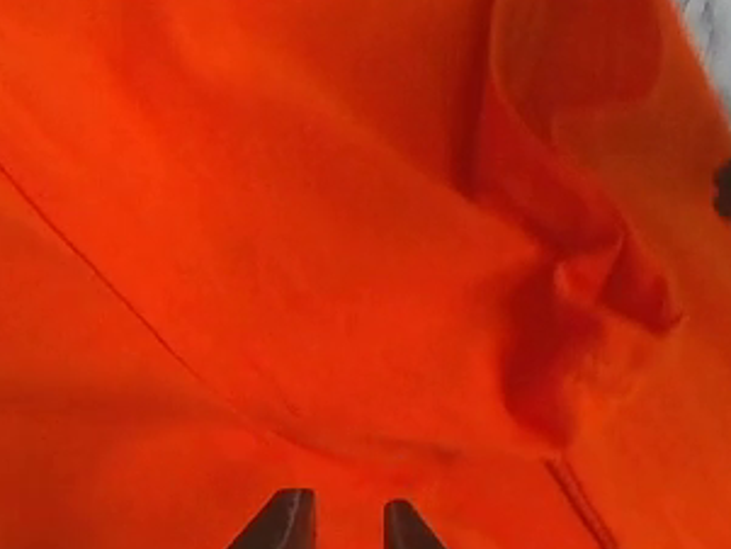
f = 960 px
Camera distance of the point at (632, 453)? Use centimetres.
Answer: 26.1 centimetres
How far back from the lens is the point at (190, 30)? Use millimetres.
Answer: 200 millimetres
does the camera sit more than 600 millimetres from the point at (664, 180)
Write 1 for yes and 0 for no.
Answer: 0
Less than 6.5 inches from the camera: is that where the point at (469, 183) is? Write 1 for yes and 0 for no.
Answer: 0
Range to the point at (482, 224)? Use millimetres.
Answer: 220 millimetres
